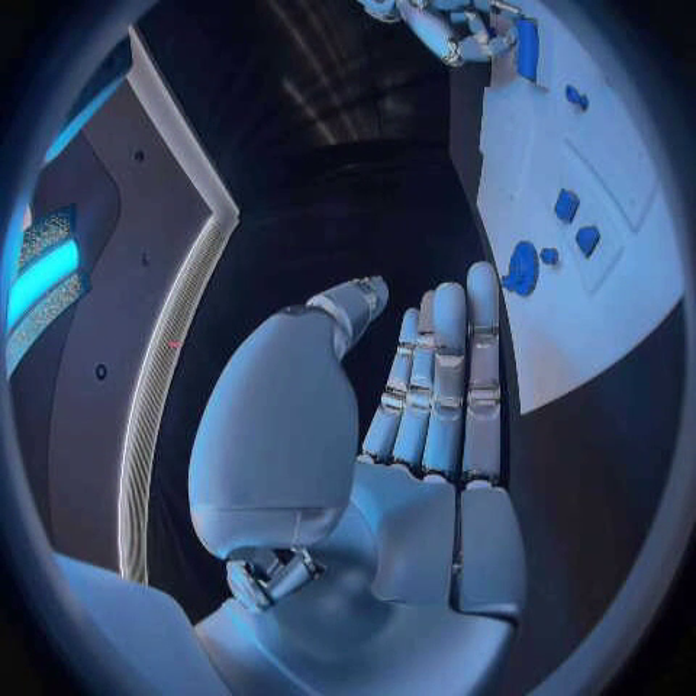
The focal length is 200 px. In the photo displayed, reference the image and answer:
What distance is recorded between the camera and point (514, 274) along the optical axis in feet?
0.69

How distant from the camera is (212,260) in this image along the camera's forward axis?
1.42m

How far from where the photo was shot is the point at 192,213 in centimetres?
118.4

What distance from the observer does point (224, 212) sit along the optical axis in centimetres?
149.1

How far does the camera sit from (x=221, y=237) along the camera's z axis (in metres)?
1.49

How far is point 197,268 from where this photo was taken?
4.214ft

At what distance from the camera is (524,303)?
212 mm
